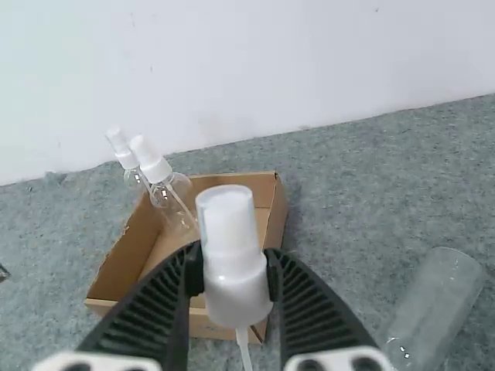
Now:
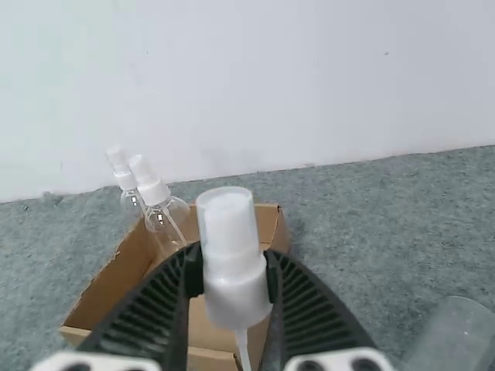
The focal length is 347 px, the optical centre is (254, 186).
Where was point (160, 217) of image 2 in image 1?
[164, 193]
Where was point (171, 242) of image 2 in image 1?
[176, 213]
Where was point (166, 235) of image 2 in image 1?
[171, 208]
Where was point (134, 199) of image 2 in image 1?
[137, 177]
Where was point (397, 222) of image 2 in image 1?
[390, 179]
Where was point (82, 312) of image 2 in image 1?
[102, 285]
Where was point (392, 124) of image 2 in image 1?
[383, 81]
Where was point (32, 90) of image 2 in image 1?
[21, 72]
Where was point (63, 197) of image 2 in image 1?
[65, 175]
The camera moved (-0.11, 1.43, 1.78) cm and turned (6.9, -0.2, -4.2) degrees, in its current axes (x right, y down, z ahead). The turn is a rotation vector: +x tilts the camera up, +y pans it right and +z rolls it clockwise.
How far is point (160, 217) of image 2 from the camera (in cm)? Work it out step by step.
Match in image 1: (164, 193)
Lens distortion: small
Without the rotation = (164, 193) rotated by (-6.9, 0.2, 4.2) degrees = (163, 228)
Disparity in y = 228 - 217 = 11 px
Pixels from centre = 228 - 186 = 42 px
Depth = (focal length * move down - pixels from centre * move ahead) / disparity = (347 * 1.43 - 42 * 1.78) / 11 = (496.21 - 74.76) / 11 = 421.45 / 11 = 38.3 cm
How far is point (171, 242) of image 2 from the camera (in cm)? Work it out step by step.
Match in image 1: (176, 213)
Lens distortion: small
Without the rotation = (176, 213) rotated by (-6.9, 0.2, 4.2) degrees = (173, 250)
Disparity in y = 250 - 242 = 8 px, too small to triangulate
Estimated depth ~ 40.0 cm
